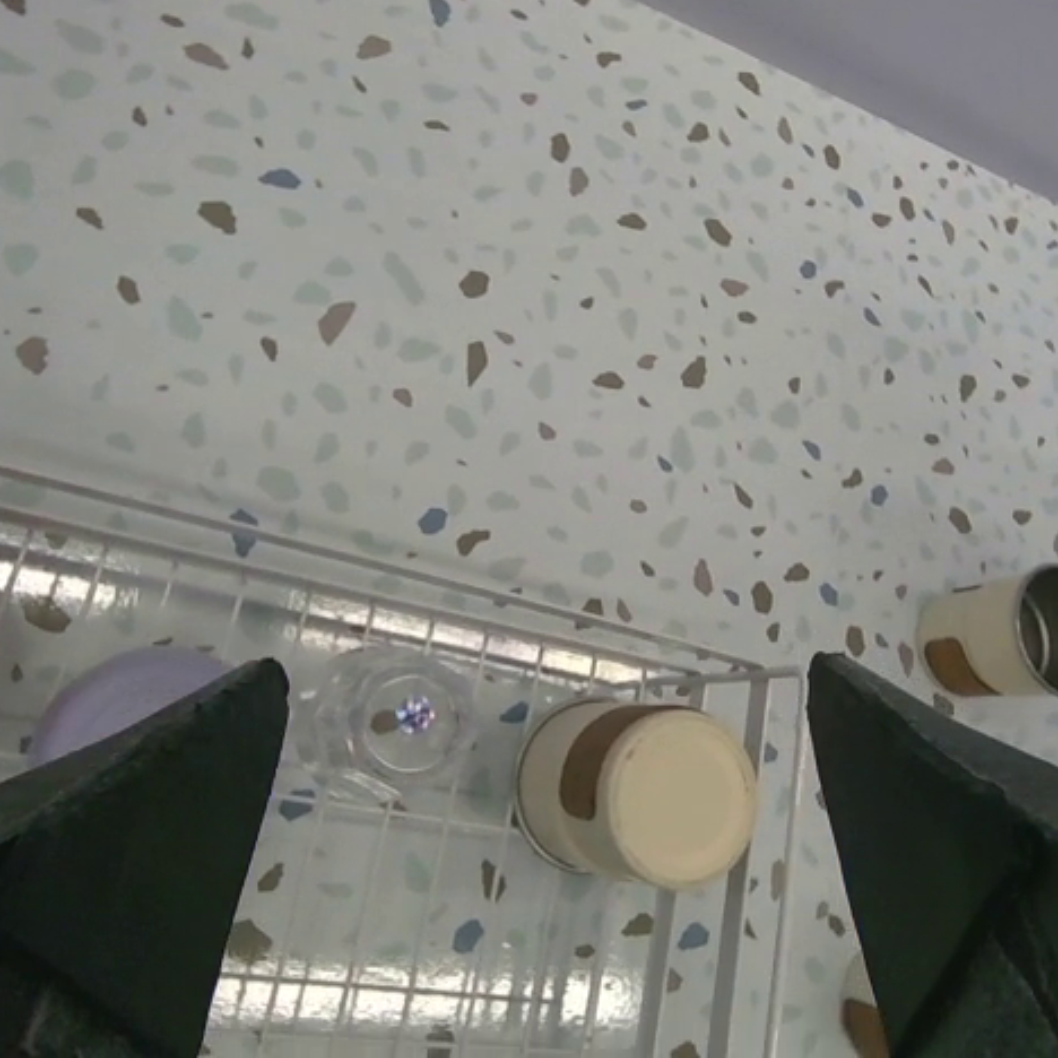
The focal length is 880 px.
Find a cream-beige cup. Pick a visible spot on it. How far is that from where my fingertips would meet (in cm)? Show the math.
Where the fingertips would meet: pixel (548, 668), depth: about 14.8 cm
Cream-beige cup: pixel (1027, 634), depth: about 54.0 cm
Ahead = object depth - fingertip depth = 54.0 - 14.8 = 39.2 cm
Right of the fingertips: about 27.3 cm
Down from the fingertips: about 4.4 cm
Distance = sqrt(ahead^2 + right^2 + down^2) = sqrt(39.2^2 + 27.3^2 + 4.4^2) = 48.0 cm
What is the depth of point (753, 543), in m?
0.519
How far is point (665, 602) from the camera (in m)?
0.486
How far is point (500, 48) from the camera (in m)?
0.519
